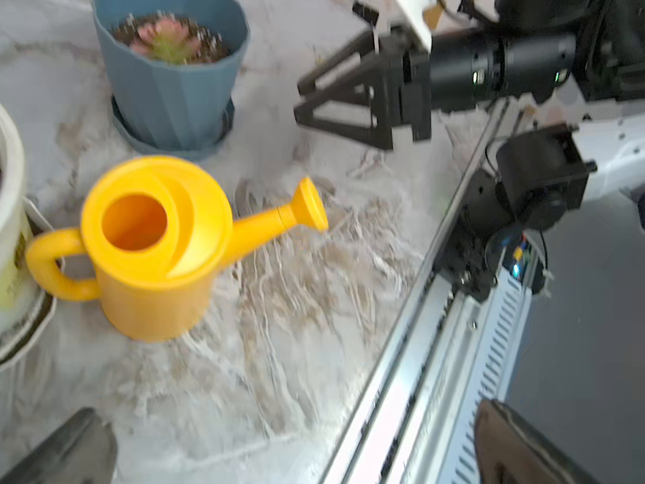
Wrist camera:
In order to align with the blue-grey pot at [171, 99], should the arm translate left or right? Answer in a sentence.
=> For alignment with the blue-grey pot, the direction of travel is left.
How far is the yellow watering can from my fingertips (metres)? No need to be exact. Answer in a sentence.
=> The straight-line distance between the gripper tips and the yellow watering can is 0.20 metres.
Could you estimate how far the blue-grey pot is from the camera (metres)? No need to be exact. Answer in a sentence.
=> The blue-grey pot appears at a camera distance of 0.34 metres.
